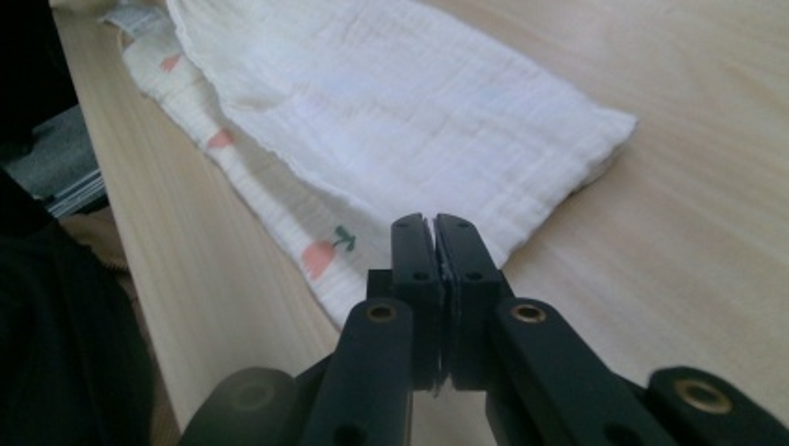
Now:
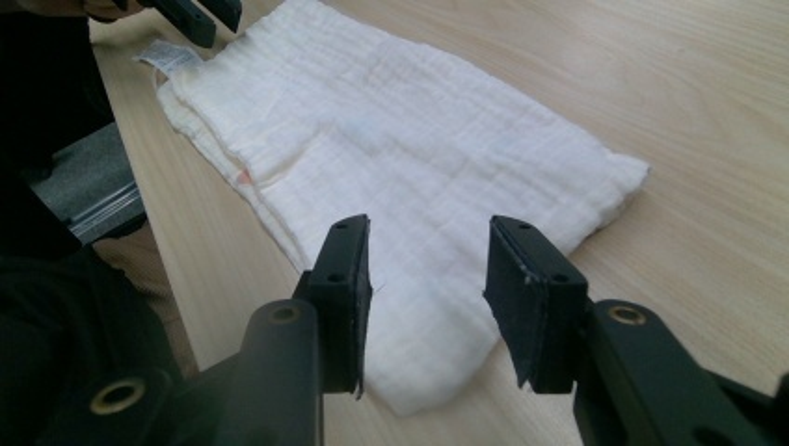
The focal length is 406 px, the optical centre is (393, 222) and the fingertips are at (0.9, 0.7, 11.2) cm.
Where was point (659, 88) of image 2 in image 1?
[643, 49]
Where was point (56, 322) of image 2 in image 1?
[14, 301]
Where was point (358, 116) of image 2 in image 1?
[335, 75]
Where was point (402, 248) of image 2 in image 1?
[381, 205]
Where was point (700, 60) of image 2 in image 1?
[686, 20]
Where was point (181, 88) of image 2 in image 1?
[148, 49]
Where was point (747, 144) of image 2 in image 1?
[731, 108]
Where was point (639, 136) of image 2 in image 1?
[620, 101]
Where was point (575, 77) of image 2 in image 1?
[557, 37]
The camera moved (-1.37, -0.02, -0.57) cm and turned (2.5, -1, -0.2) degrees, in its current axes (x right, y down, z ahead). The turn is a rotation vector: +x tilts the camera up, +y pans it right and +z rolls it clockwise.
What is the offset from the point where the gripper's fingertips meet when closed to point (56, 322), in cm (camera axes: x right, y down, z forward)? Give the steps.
Match in image 1: (14, 301)
Lens distortion: small
Corrected for the turn = (14, 301) rotated by (-2.5, 1, 0.2) degrees = (23, 317)
Disparity in x = 23 - 56 = -33 px
Pixels from centre = 23 - 393 = -370 px
Depth = (focal length * move right - pixels from centre * move ahead) / disparity = (406 * (-1.37) - (-370) * (-0.57)) / (-33) = (-556.22 - 210.9) / (-33) = -767.12 / (-33) = 23.2 cm
Right of the camera ≈ -19.5 cm
Down from the camera ≈ 5.8 cm
From the fingertips = (right, down, depth) - fingertips = (-19.5, 5.8, 23.2) - (0.9, 0.7, 11.2) = (-20.4, 5.1, 12.0) cm
Is that point where the fingertips would close? no
